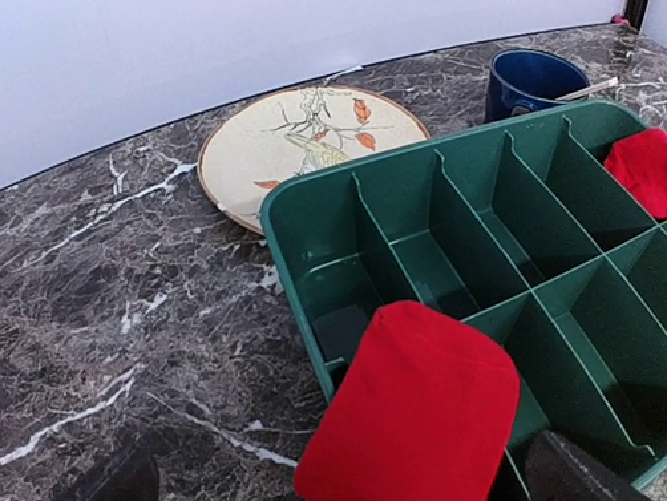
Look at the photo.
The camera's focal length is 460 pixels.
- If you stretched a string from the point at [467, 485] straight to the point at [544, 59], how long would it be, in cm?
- Around 36.2cm.
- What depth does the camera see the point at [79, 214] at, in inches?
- Around 15.4in.
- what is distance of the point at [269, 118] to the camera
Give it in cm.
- Around 43.1cm.
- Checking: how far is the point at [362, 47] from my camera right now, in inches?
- Around 20.6in.
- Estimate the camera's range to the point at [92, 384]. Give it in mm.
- Around 283mm.
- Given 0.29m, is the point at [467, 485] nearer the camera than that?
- Yes.
